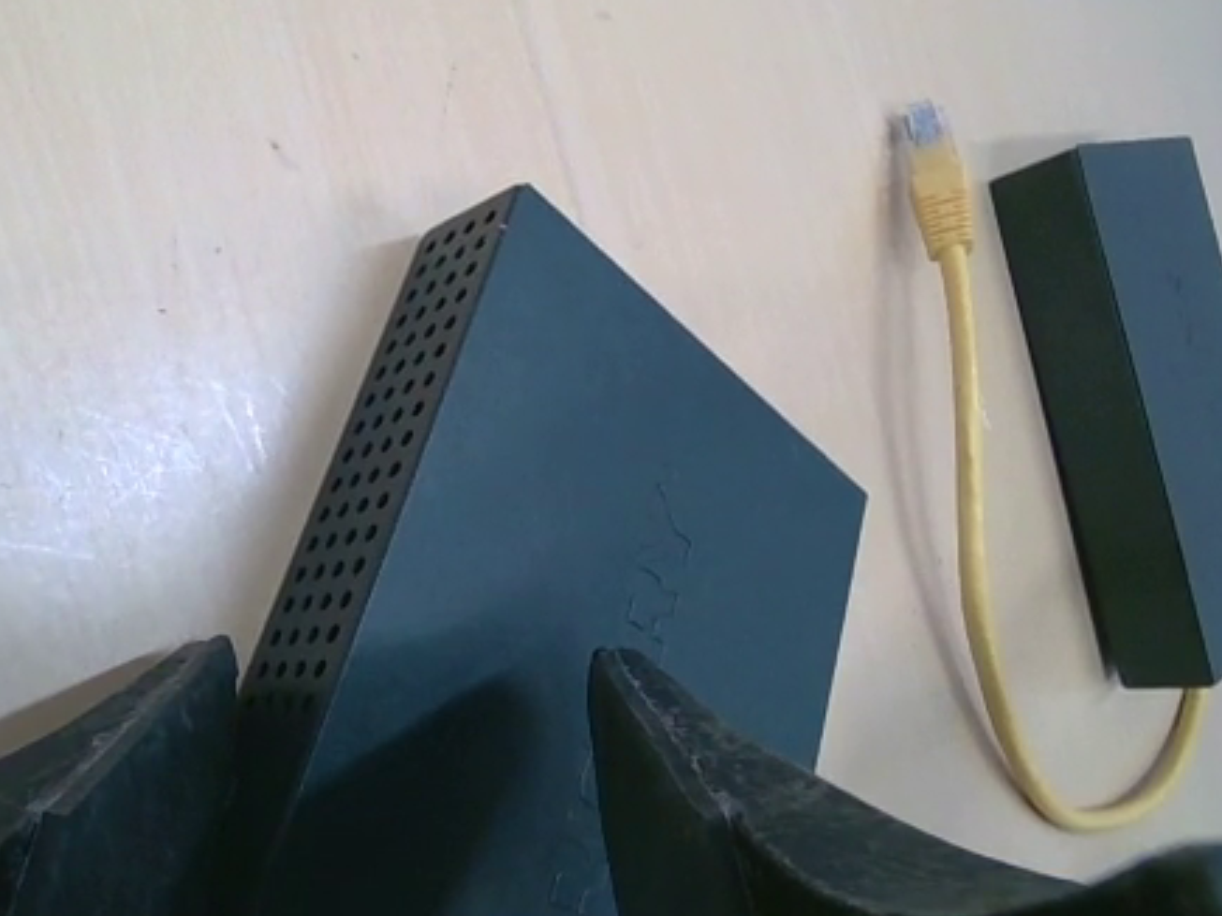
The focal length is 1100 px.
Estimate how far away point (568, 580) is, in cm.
16.0
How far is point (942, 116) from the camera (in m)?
0.28
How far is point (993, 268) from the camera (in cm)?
31.2
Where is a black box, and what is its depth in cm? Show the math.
Position in the image: (1147, 383)
Edges: (1088, 144), (1219, 679)
Apparent size = √((1219 - 1088)² + (679 - 144)²) = 551 px
Physical size ≈ 15.6 cm
Depth = focal length · physical size / apparent size = 1100 · 15.6 / 551 = 31.1 cm
